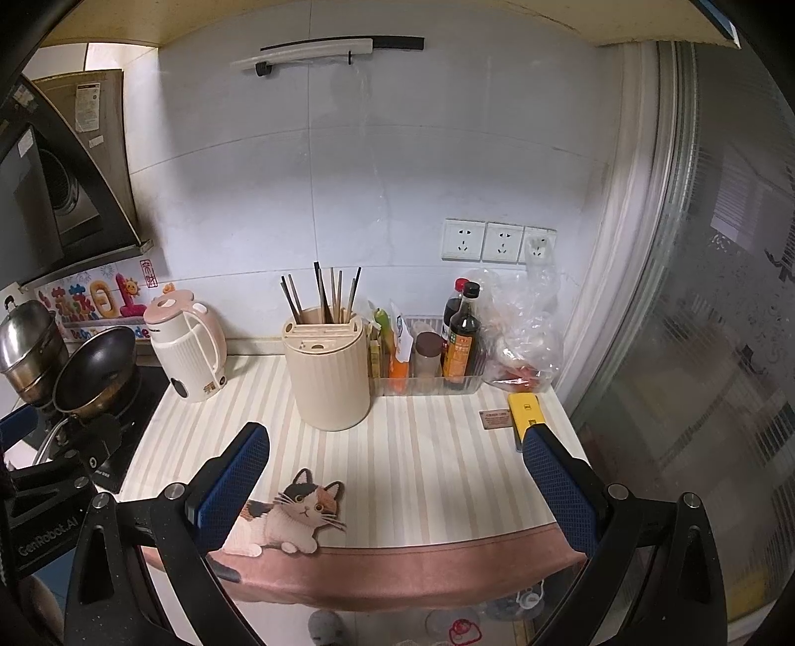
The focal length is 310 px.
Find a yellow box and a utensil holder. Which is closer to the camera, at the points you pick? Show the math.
Yellow box: pixel (525, 409), depth ≈ 57.6 cm
Utensil holder: pixel (327, 374), depth ≈ 46.1 cm
Depths: 46.1 < 57.6
Closer: utensil holder
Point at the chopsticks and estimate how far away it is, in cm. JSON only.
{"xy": [323, 293], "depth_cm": 51.5}
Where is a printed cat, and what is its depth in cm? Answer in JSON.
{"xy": [291, 517], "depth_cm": 40.3}
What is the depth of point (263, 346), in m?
0.691
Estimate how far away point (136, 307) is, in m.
0.598
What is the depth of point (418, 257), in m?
0.584
